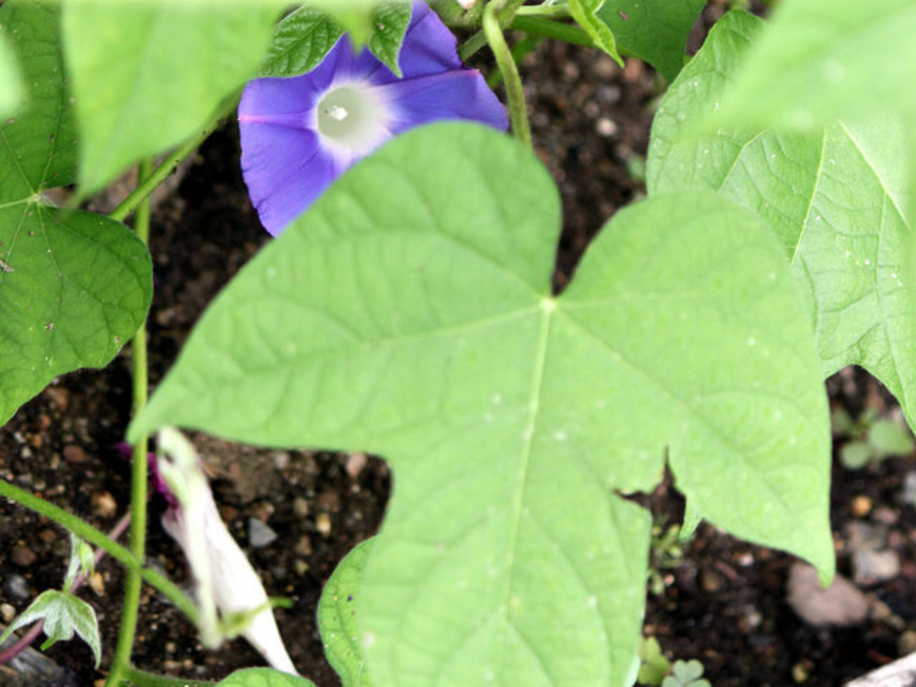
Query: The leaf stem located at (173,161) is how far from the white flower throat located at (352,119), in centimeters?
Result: As the crow flies, the white flower throat located at (352,119) to the leaf stem located at (173,161) is 4.0 cm.
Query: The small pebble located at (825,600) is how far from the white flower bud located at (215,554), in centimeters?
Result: As the crow flies, the white flower bud located at (215,554) to the small pebble located at (825,600) is 16.9 cm.
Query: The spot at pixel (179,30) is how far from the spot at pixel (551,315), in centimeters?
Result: As the crow flies, the spot at pixel (551,315) to the spot at pixel (179,30) is 6.6 cm.
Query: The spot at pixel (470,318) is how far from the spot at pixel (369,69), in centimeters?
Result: As the crow flies, the spot at pixel (369,69) to the spot at pixel (470,318) is 8.9 cm.
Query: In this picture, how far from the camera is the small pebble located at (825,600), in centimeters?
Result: From the lens, the small pebble located at (825,600) is about 40.5 cm away.
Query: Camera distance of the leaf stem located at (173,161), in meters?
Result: From the lens, the leaf stem located at (173,161) is about 0.281 m away.
